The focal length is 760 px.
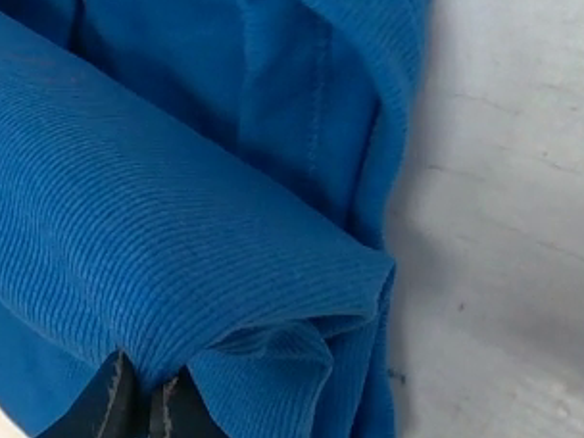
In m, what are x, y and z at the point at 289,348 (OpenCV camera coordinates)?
(-0.001, 0.028, 0.159)

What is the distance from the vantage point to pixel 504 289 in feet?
0.599

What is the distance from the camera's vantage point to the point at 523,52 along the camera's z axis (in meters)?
0.174

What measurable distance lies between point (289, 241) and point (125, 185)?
0.036 metres

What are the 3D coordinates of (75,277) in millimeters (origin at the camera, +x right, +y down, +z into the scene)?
(-43, 12, 145)

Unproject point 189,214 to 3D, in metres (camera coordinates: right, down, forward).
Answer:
(-0.021, -0.001, 0.153)

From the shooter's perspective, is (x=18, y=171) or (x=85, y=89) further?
(x=85, y=89)

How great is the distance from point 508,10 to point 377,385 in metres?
0.092

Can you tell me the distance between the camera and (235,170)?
0.586 ft

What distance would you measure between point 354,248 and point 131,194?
5.1 cm

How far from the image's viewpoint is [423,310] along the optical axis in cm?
19.4

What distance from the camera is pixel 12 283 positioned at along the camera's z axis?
6.18 inches

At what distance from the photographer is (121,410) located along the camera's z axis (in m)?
0.106

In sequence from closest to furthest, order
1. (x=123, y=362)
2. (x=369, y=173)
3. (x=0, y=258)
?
(x=123, y=362), (x=0, y=258), (x=369, y=173)

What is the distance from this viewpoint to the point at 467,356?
18.9 cm

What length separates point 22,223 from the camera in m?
0.157

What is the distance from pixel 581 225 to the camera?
0.562ft

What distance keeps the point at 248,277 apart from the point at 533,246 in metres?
0.070

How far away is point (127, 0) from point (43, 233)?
108 millimetres

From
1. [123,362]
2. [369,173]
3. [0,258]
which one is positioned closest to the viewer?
[123,362]

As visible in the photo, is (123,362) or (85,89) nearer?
(123,362)
